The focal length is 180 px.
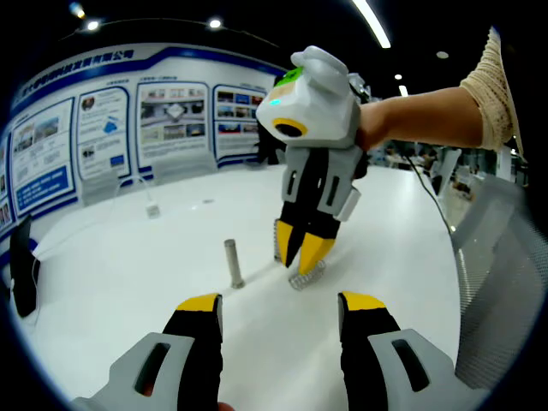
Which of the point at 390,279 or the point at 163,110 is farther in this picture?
the point at 163,110

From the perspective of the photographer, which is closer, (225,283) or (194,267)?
(225,283)

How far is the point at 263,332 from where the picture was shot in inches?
5.22

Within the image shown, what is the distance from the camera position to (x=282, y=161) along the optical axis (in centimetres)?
141.0

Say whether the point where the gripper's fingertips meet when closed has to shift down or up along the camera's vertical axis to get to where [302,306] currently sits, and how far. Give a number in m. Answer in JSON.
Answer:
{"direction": "down", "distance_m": 0.038}

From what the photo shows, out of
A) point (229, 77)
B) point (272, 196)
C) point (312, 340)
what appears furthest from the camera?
point (229, 77)

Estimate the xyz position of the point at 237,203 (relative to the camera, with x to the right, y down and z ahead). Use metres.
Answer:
(-0.107, -0.018, 0.486)

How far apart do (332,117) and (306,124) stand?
20 mm

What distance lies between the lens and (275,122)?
0.127 m

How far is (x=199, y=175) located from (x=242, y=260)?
1.005 m

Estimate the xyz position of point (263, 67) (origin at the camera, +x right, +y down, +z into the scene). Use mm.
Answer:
(-225, -2350, 2303)

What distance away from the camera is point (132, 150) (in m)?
1.432

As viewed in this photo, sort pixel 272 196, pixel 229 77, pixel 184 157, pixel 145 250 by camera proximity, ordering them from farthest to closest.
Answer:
pixel 229 77 > pixel 184 157 > pixel 272 196 > pixel 145 250

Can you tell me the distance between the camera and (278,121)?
0.407 ft

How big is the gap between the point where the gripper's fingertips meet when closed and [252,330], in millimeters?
58

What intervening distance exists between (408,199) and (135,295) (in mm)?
718

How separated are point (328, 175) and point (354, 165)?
0.085ft

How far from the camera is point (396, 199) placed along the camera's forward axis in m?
0.491

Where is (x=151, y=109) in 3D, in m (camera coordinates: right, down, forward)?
(-1.416, -1.135, 1.440)

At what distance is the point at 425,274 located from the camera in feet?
0.566

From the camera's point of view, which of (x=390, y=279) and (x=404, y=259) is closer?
(x=390, y=279)

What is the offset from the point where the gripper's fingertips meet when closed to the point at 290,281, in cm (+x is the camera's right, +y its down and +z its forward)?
(1.2, 2.2, 7.9)

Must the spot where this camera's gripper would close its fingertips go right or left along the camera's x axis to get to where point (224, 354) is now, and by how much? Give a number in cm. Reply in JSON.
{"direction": "left", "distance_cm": 4.6}

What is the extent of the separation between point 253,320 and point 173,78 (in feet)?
8.102

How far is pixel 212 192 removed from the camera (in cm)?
63.2

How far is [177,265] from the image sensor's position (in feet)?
0.723

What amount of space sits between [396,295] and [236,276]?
0.181 metres
